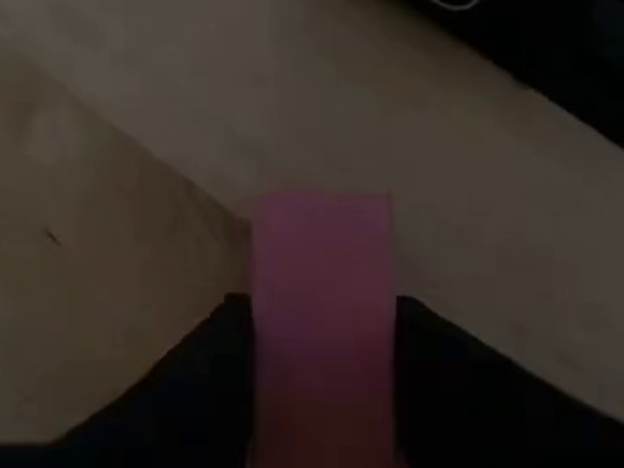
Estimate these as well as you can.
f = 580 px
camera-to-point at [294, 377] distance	4 inches
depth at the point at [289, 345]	4 inches
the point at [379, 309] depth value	4 inches
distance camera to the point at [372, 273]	4 inches
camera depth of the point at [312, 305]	4 inches
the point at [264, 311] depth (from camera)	4 inches
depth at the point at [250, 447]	3 inches
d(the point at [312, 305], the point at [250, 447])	1 inch
